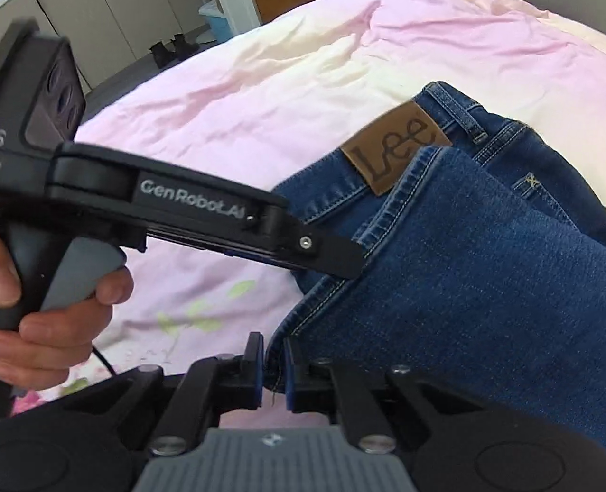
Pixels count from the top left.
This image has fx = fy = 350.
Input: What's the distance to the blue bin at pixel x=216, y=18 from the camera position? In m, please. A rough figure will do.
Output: 1.75
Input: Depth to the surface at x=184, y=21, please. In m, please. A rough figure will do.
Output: 2.22
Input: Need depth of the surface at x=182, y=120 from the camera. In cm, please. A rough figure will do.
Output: 43
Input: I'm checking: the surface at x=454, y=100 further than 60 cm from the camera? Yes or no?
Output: no
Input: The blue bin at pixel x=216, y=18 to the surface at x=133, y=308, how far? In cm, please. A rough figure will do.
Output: 207
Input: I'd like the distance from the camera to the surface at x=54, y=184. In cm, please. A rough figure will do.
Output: 9
